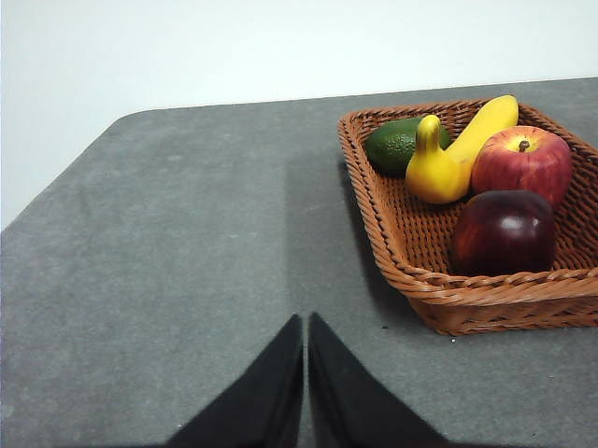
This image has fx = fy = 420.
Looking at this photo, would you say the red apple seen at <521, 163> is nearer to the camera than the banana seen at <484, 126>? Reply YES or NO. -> YES.
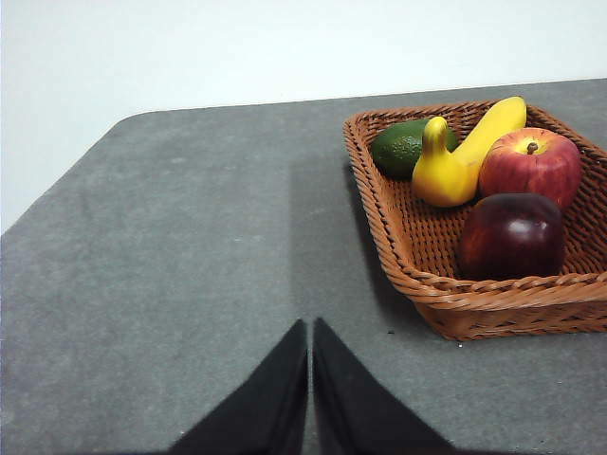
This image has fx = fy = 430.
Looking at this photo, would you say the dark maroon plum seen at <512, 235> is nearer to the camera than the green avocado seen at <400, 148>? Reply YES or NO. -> YES.
